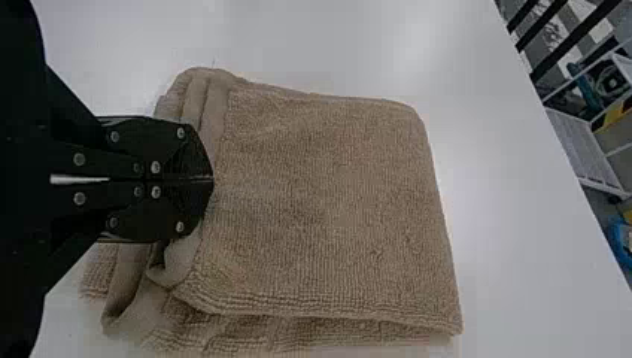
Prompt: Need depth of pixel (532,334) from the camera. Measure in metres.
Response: 0.234

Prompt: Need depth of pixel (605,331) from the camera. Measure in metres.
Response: 0.255

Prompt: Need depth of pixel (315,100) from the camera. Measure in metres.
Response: 0.271

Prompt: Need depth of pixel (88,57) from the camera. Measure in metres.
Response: 0.250

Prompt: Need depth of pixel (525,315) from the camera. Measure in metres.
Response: 0.241

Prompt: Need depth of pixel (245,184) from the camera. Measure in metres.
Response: 0.221

